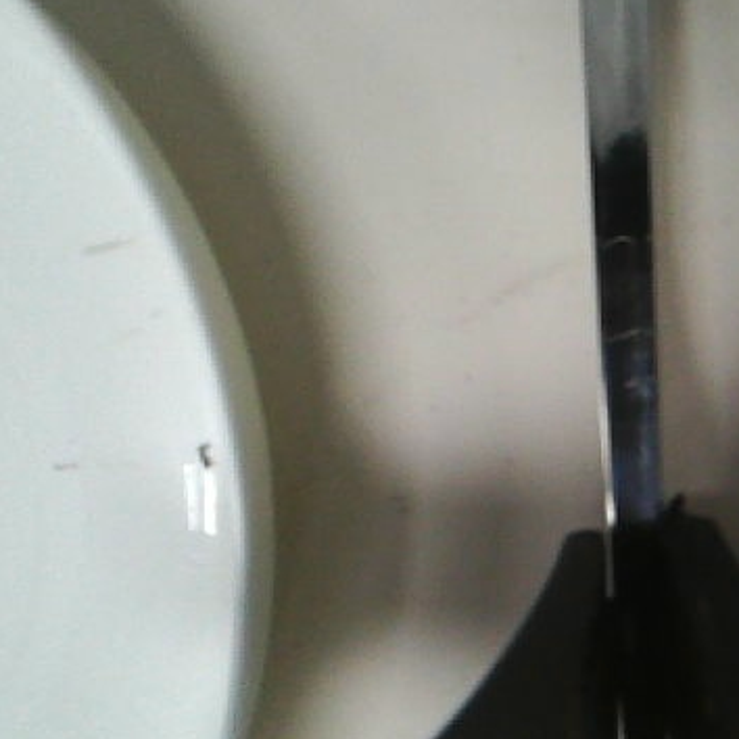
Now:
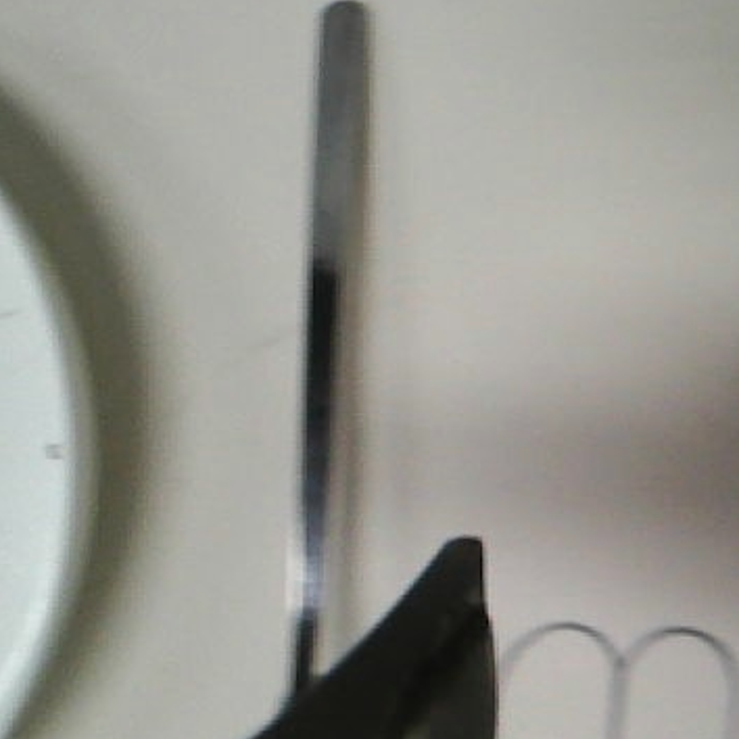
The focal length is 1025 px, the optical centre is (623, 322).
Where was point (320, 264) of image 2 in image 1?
[610, 142]
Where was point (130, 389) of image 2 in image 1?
[310, 358]
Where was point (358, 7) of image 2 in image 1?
out of view
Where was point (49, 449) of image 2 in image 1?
[197, 451]
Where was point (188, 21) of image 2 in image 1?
out of view
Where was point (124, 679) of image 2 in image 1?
out of view
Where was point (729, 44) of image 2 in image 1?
out of view
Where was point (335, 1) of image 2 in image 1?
out of view
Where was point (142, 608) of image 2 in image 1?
[351, 690]
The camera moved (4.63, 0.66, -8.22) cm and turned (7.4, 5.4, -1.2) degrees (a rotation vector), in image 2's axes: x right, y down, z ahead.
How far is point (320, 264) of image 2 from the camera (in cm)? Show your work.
Same point in image 1: (610, 142)
Lens distortion: small
Corrected for the turn = (610, 142) rotated by (-7.4, -5.4, 1.2) degrees = (516, 274)
Shift in x = 516 - 320 = 196 px
Pixels from centre = 516 - 623 = -107 px
Depth = (focal length · move right - pixels from centre · move ahead) / shift = (1025 · 4.63 - (-107) · (-8.22)) / 196 = (4745.75 - 879.54) / 196 = 3866.21 / 196 = 19.7 cm
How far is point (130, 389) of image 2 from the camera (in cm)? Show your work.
Same point in image 1: (310, 358)
Lens distortion: small
Corrected for the turn = (310, 358) rotated by (-7.4, -5.4, 1.2) degrees = (194, 488)
Shift in y = 488 - 389 = 99 px
Pixels from centre = 488 - 322 = 166 px
Depth = (focal length · move down - pixels from centre · move ahead) / shift = (1025 · 0.66 - 166 · (-8.22)) / 99 = (676.5 - (-1364.52)) / 99 = 2041.02 / 99 = 20.6 cm
